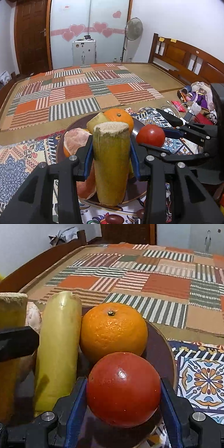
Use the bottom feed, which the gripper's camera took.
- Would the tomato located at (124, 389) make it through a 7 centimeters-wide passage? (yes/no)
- yes
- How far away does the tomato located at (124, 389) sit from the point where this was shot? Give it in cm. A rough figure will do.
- 9 centimeters
